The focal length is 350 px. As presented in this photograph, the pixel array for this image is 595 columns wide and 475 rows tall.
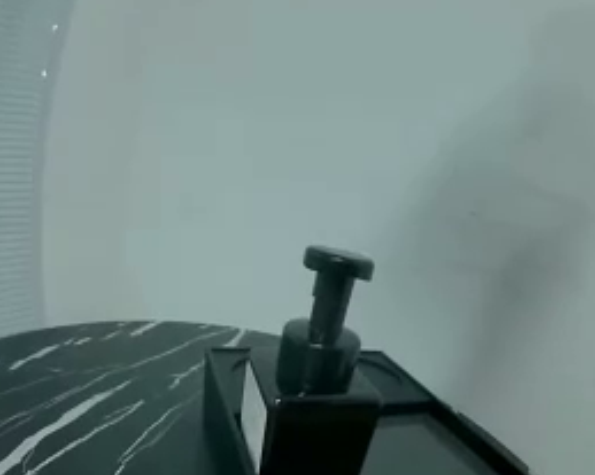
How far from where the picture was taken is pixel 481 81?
529 millimetres

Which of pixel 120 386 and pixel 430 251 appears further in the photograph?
pixel 430 251

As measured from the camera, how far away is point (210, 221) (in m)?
0.806

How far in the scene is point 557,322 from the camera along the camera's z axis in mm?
413

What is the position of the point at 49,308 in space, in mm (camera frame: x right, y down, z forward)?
(-757, 157, 977)

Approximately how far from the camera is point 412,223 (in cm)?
56.8

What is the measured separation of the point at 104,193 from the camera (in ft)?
3.078

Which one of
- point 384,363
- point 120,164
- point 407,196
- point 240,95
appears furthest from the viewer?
point 120,164

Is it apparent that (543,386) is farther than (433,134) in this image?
No

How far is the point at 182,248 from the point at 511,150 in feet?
2.280

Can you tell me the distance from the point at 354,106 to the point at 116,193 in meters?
0.640

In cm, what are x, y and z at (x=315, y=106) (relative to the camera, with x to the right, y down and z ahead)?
(3.0, -25.1, 69.9)

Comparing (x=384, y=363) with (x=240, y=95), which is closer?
(x=384, y=363)

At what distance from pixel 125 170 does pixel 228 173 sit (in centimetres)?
32.7

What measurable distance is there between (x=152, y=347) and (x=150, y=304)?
0.431 metres

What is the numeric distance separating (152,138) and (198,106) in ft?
0.475

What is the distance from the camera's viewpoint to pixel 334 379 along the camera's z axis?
0.175 m

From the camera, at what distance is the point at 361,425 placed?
17.0 centimetres

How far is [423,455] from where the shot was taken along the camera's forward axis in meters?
0.218

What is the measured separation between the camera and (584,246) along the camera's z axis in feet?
1.345

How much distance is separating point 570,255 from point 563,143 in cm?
16.9

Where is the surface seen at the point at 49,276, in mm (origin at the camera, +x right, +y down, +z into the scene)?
(-737, 62, 977)

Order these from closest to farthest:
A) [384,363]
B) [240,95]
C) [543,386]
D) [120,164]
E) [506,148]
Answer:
[384,363] → [543,386] → [506,148] → [240,95] → [120,164]
